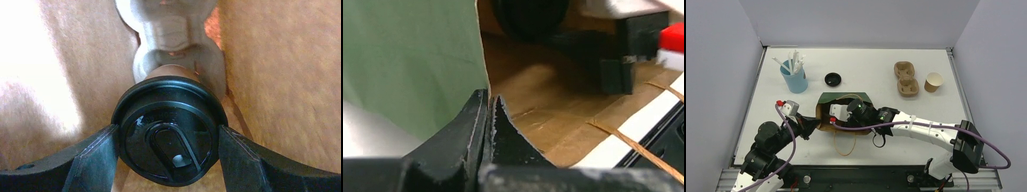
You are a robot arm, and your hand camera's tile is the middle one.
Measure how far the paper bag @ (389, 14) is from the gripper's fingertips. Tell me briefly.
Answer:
approx 6.8 cm
